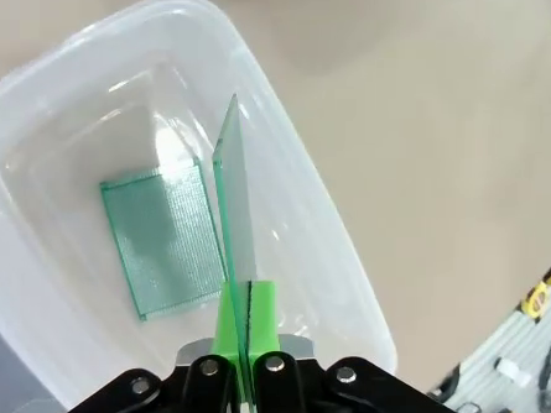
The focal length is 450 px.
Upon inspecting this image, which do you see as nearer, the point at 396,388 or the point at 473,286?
the point at 396,388

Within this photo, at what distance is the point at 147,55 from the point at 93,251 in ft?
0.53

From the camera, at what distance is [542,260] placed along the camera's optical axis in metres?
0.55

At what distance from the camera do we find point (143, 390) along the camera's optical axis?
0.366 ft

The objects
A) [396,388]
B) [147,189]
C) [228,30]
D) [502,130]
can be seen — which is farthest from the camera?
[502,130]

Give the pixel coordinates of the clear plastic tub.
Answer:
(328,240)

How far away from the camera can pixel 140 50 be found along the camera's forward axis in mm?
318

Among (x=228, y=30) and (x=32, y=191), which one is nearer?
(x=228, y=30)

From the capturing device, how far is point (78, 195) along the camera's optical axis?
1.061 ft

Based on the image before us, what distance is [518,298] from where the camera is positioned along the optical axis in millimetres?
539

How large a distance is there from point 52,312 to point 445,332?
42.2 cm

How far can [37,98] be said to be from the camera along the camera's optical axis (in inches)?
11.68

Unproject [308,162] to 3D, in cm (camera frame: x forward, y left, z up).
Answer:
(27.4, -2.1, 2.7)

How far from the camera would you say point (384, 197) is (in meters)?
0.43

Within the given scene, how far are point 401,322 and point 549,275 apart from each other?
45.7 centimetres

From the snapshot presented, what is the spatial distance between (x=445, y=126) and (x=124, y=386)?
414mm

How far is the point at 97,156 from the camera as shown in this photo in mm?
323

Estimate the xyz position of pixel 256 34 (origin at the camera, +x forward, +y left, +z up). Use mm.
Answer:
(352, 14, 142)
